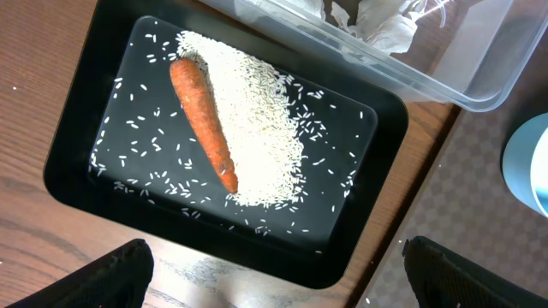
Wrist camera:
### Could you tell me how long the carrot is in the real world?
A. 65 millimetres
B. 252 millimetres
C. 128 millimetres
C

### Please work out how wide the carrot is.
A. 24 millimetres
B. 6 millimetres
C. 12 millimetres
D. 3 millimetres
A

